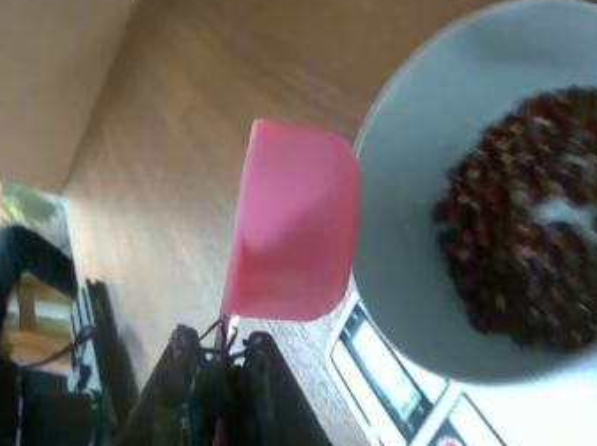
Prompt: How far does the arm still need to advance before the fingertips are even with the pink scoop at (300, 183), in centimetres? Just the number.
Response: 2.2

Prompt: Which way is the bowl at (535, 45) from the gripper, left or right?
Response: right

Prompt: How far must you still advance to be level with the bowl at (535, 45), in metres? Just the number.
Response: 0.121

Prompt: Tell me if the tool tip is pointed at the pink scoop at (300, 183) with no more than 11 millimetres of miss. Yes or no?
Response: no

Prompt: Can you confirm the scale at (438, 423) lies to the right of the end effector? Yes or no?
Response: yes

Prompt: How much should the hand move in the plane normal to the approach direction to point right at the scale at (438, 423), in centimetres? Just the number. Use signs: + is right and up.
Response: 8.5, -13.3

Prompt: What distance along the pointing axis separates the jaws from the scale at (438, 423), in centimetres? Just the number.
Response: 10.0

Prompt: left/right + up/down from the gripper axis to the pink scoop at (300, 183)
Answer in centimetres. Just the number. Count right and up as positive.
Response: 1.2, 2.2

